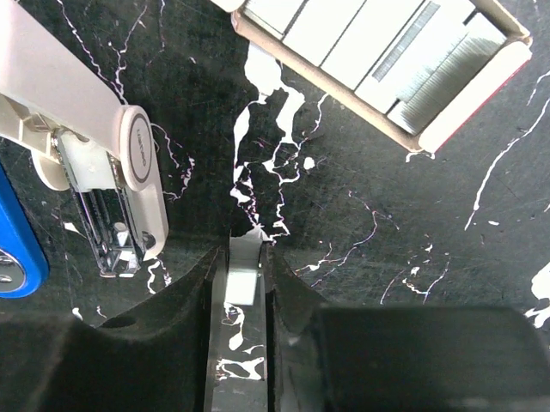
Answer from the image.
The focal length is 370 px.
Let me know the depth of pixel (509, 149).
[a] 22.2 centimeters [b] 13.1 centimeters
[b] 13.1 centimeters
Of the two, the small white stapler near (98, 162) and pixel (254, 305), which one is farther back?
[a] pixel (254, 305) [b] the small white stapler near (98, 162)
[a] pixel (254, 305)
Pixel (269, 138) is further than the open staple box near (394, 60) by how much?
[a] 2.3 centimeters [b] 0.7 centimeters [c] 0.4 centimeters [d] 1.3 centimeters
[a] 2.3 centimeters
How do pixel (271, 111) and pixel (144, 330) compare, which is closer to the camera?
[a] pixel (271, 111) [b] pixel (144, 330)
[b] pixel (144, 330)
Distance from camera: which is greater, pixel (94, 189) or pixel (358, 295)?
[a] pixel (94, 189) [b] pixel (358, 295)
[b] pixel (358, 295)
